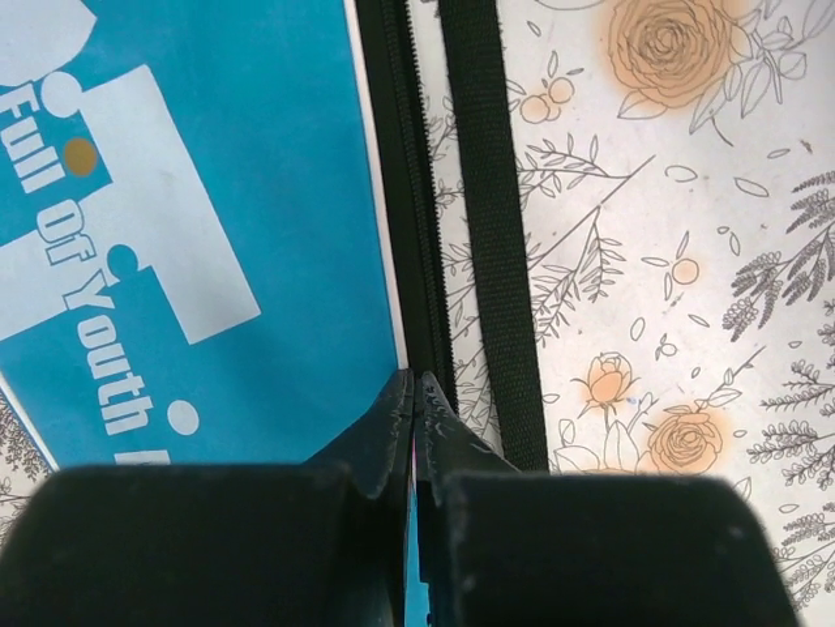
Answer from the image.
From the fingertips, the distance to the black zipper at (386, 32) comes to one hundred two millimetres.
